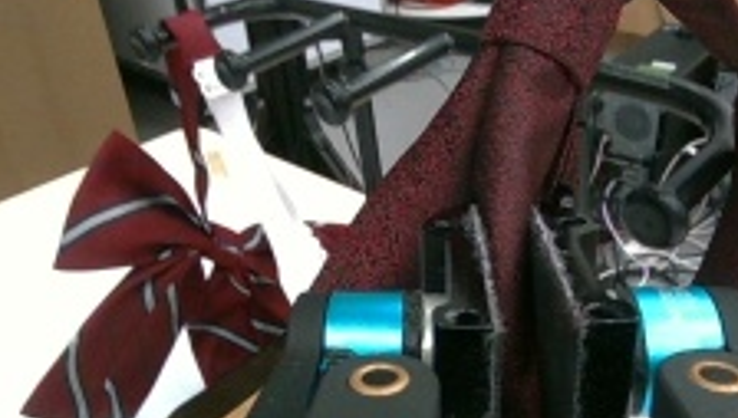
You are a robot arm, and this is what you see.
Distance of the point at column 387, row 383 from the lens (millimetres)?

67 millimeters.

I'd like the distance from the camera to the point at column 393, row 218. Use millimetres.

97 millimeters.

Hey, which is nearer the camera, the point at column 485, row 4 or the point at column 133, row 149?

The point at column 133, row 149.

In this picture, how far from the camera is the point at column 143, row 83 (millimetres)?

2486 millimeters.

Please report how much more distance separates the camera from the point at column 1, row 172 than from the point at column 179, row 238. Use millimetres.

1599 millimeters.

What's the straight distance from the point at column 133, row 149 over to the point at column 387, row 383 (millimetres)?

244 millimeters.

